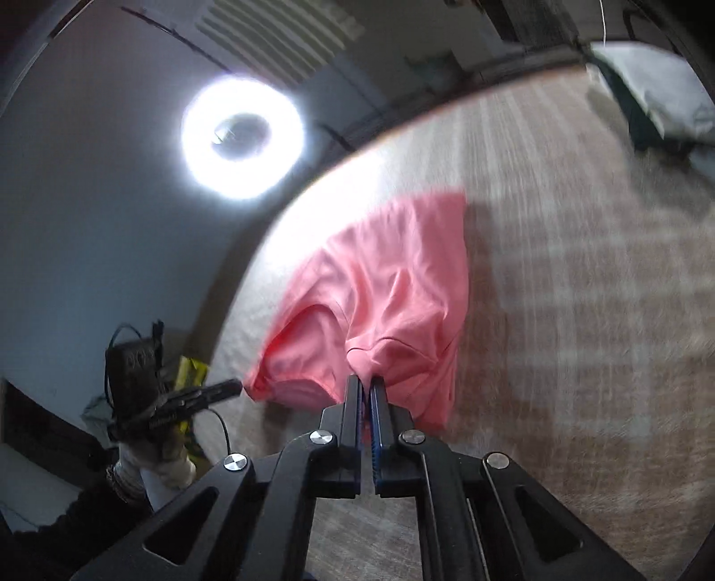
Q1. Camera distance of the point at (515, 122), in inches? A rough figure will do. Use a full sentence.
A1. Relative to the camera, the point at (515, 122) sits at a depth of 9 in.

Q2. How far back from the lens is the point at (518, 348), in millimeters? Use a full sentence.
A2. The point at (518, 348) has a depth from the camera of 143 mm.

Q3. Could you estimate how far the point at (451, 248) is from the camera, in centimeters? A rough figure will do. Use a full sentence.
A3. The camera sees the point at (451, 248) at a depth of 19 cm.

